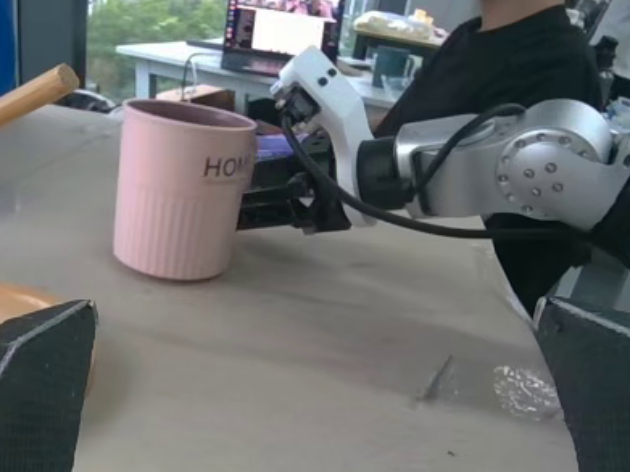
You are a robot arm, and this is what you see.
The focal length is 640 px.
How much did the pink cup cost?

I can't tell from the photo.

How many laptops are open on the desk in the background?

Just one.

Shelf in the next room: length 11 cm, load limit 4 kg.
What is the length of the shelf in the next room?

The shelf in the next room is 11 cm long.

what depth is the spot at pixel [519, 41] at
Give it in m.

0.924 meters

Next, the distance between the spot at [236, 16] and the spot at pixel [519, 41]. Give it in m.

0.772 meters

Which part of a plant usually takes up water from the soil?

The roots usually take up water from the soil.

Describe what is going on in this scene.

A white and silver robot arm reaches across a grey tabletop, with its black gripper next to a pink cup. A person in a black top is behind the arm, and a desk with a laptop stands near a window in the background. Dark gripper fingers show at the lower left and right edges of the view.

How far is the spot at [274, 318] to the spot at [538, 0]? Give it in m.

0.758 meters

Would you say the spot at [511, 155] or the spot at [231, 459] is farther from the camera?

the spot at [511, 155]

